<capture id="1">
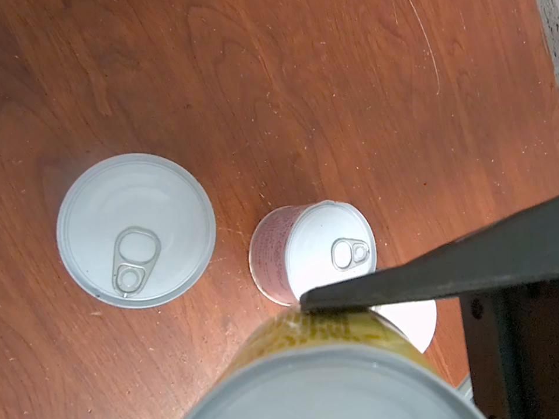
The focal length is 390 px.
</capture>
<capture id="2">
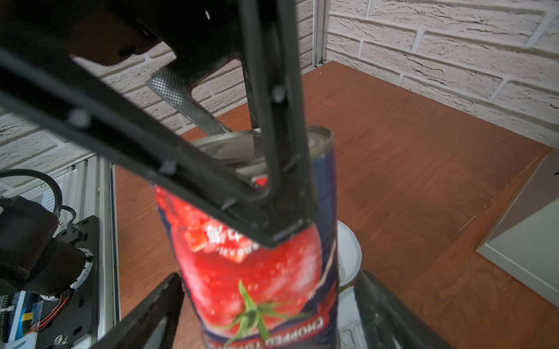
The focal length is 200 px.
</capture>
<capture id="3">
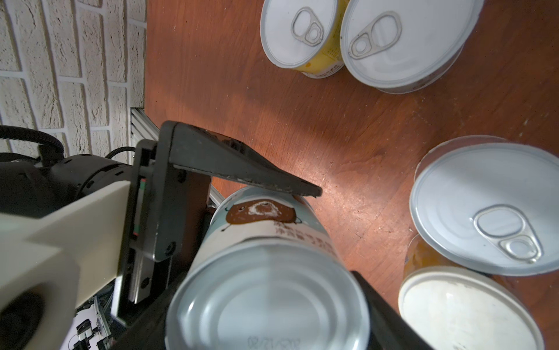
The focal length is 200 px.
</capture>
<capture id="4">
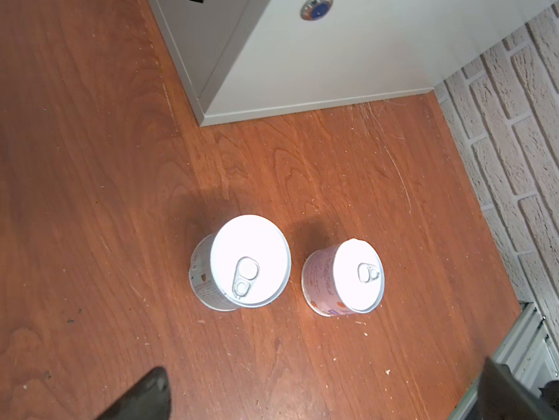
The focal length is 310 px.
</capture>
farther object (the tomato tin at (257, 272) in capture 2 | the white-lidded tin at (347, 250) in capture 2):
The white-lidded tin
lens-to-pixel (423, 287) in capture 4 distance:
473 millimetres
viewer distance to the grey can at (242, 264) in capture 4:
279 millimetres
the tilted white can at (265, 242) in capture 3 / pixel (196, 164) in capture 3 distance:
54 millimetres
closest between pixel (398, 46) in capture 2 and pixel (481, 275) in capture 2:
Pixel (481, 275) in capture 2
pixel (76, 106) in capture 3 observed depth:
489 millimetres
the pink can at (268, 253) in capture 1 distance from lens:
278 millimetres
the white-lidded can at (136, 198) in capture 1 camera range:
218 millimetres
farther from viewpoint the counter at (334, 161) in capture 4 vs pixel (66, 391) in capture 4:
The counter at (334, 161) in capture 4
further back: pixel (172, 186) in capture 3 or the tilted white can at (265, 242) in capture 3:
Pixel (172, 186) in capture 3
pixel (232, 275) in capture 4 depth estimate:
273 millimetres
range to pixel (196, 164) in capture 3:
97 millimetres
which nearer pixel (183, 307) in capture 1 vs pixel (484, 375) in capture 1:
Pixel (484, 375) in capture 1
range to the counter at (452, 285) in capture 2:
235 millimetres
